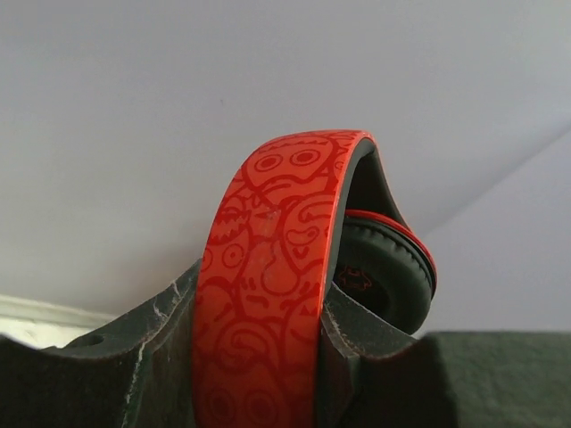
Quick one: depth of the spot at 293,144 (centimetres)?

12.9cm or so.

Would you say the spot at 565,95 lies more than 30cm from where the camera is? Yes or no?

Yes

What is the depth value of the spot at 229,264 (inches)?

Looks like 4.1in.

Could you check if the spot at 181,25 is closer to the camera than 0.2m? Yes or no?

No

